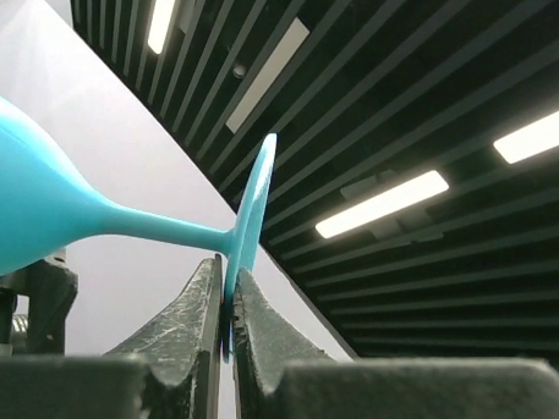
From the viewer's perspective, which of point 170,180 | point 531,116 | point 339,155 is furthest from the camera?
point 339,155

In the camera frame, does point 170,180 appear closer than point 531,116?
Yes

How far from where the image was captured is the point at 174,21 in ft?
9.385

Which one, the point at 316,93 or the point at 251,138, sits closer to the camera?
the point at 316,93

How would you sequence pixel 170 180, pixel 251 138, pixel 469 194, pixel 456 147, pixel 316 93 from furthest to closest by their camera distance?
pixel 251 138 → pixel 316 93 → pixel 469 194 → pixel 456 147 → pixel 170 180

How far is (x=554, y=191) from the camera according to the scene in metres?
1.843

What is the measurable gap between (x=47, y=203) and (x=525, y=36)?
176.2 cm

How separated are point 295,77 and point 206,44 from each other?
65.2 cm

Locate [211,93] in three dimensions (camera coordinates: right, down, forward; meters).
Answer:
(-0.443, -0.744, 3.054)

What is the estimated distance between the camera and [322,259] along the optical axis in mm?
3453

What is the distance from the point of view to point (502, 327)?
2.587 m

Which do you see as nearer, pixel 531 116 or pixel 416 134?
pixel 531 116

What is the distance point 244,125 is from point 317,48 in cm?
91.0

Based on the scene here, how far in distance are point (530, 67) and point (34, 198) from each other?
5.685ft

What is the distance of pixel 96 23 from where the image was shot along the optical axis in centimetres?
350.6

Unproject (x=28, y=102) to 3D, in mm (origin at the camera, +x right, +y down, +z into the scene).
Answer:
(-460, -198, 838)

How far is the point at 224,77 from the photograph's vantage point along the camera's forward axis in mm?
2835

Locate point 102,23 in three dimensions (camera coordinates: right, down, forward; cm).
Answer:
(-130.7, -137.2, 341.9)

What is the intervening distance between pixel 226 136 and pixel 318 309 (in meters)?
1.596

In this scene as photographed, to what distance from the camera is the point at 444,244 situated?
8.302 ft

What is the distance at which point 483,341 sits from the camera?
109.21 inches

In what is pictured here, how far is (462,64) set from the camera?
1.726 m

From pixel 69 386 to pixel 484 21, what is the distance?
1.851m
